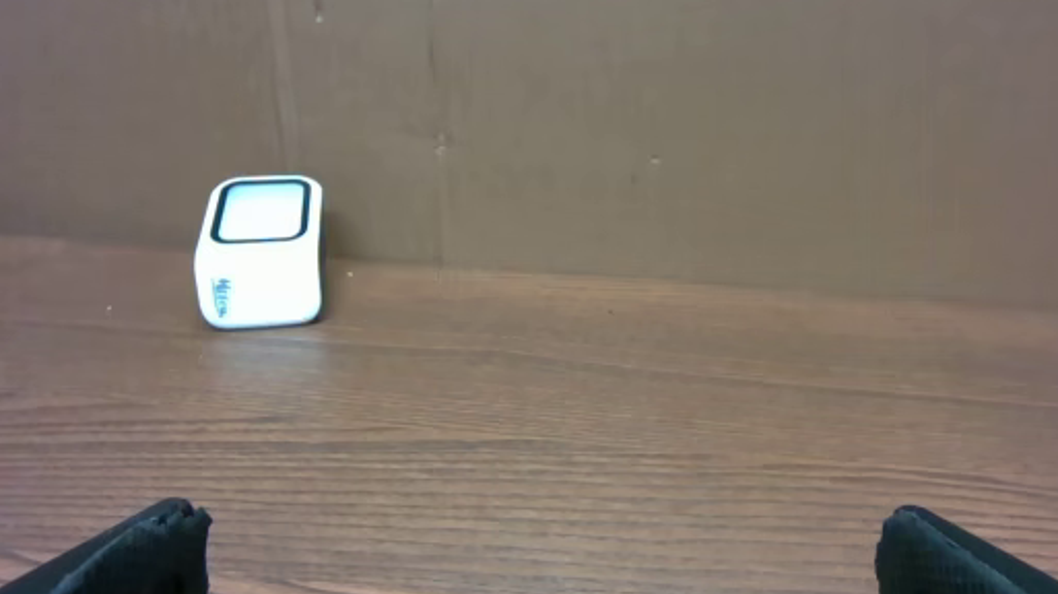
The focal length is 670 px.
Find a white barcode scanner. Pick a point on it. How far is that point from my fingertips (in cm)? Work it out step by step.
Where the fingertips would meet: pixel (557, 537), depth ~ 9.5 cm
White barcode scanner: pixel (260, 236), depth ~ 51.9 cm
Ahead = object depth - fingertip depth = 51.9 - 9.5 = 42.4 cm
Right of the fingertips ~ -23.2 cm
Down from the fingertips ~ -7.8 cm
Total distance = sqrt(ahead**2 + right**2 + down**2) = sqrt(42.4**2 + (-23.2)**2 + (-7.8)**2) = 49.0 cm
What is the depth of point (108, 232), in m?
0.683
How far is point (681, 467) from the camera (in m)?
0.392
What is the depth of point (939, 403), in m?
0.463
